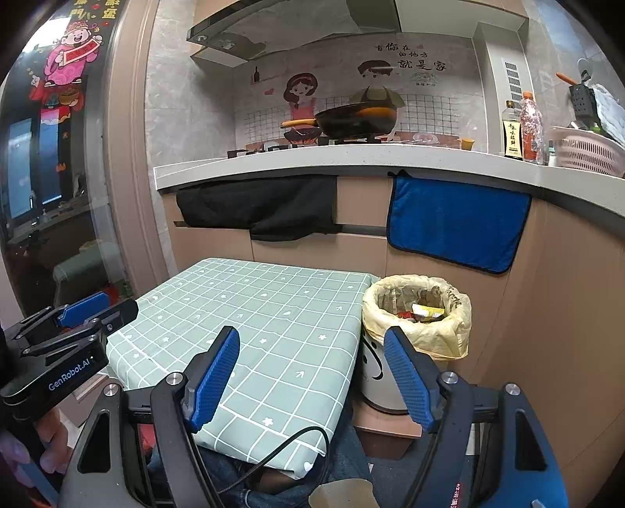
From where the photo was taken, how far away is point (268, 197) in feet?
2.22

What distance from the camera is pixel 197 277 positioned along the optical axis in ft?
2.26

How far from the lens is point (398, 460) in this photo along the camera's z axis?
0.54 metres

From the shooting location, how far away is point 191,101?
0.90 m

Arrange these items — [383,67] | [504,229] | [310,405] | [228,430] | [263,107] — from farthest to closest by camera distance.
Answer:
[263,107] → [383,67] → [504,229] → [310,405] → [228,430]

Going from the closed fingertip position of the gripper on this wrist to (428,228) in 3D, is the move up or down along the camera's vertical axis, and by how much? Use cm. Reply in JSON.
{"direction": "up", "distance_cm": 12.8}

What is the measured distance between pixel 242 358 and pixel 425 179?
550 mm

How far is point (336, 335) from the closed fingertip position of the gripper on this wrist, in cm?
31.8

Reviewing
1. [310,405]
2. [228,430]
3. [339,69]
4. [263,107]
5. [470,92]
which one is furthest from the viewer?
[263,107]

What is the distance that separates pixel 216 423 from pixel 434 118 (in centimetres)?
126.0

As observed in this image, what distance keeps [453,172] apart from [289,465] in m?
0.64

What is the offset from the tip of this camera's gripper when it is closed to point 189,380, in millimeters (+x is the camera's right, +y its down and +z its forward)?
(-48, 8, -52)

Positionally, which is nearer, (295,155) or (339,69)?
(295,155)

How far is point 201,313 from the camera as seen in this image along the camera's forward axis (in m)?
0.51

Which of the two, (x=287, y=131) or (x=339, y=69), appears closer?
(x=339, y=69)

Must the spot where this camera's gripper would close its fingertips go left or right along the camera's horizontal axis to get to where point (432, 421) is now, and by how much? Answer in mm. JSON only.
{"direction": "right", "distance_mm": 40}

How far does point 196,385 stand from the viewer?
0.07 m

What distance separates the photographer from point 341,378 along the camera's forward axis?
0.34m

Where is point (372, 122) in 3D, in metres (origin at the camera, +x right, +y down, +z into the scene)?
(0.206, -0.476, 0.682)

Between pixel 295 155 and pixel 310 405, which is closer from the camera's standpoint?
pixel 310 405

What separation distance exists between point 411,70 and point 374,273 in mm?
984

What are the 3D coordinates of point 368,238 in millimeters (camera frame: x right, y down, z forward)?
(152, -72, 626)

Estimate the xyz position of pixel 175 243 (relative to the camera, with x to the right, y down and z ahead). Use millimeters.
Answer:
(-626, -102, 981)

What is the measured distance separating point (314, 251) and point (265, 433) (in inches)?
20.83

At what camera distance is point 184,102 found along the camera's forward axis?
0.87 m

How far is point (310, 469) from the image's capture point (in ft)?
0.69

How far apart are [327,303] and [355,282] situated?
0.11 m
